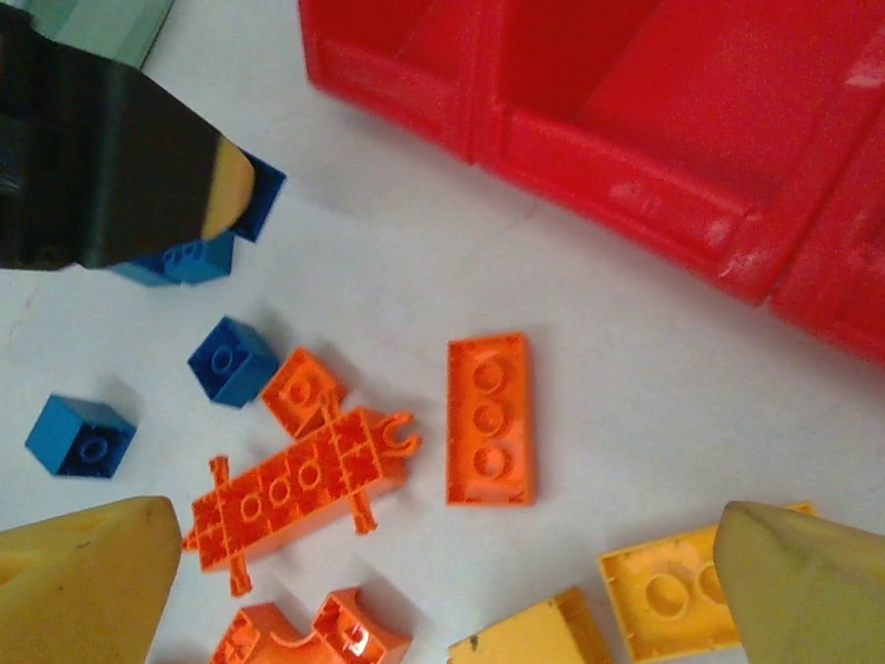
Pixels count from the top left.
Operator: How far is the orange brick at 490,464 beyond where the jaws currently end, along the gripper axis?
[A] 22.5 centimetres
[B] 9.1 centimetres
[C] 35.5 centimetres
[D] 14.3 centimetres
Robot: B
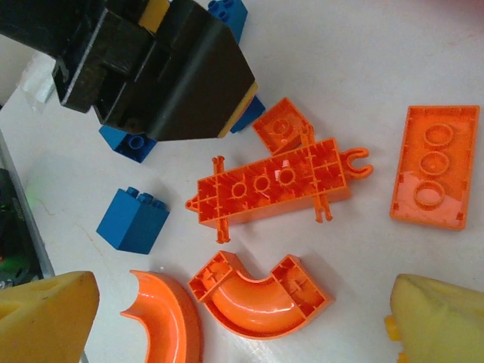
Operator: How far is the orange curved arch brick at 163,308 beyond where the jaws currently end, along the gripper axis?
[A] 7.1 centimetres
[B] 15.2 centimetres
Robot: A
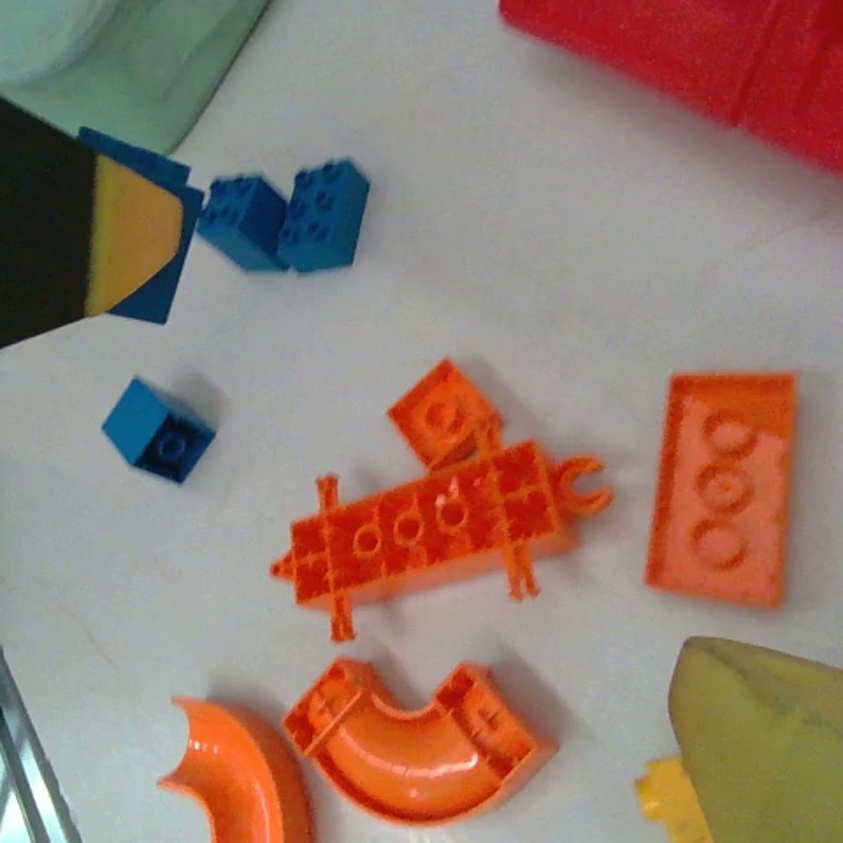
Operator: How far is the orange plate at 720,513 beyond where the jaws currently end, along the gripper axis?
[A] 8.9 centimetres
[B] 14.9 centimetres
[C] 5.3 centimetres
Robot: A
